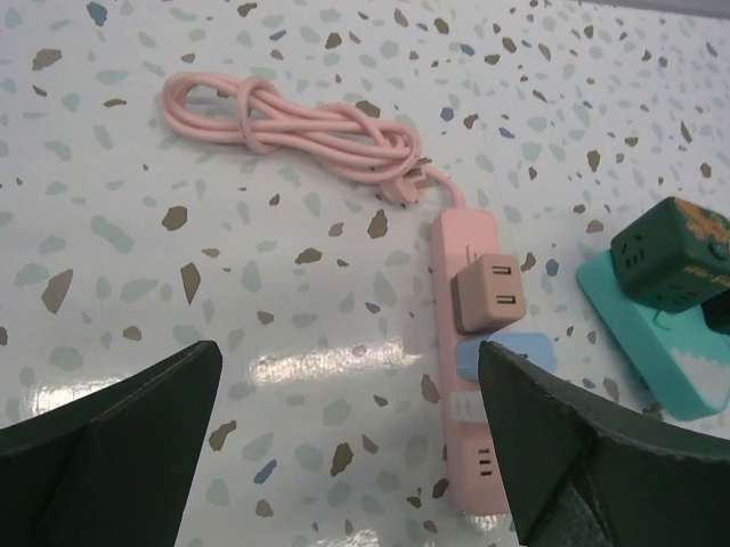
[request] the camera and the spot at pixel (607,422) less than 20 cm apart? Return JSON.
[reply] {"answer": true}
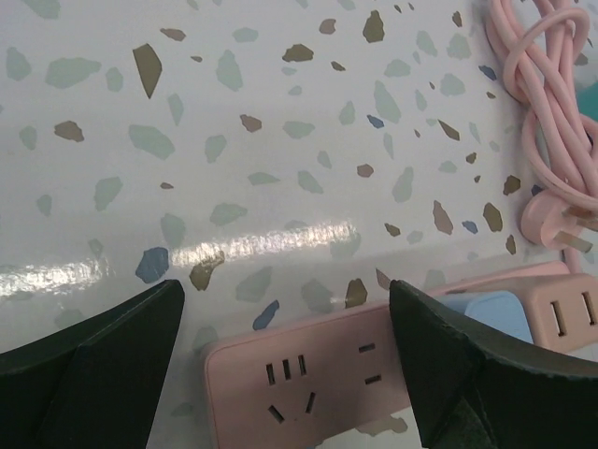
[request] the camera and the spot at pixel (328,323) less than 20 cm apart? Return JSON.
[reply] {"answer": true}
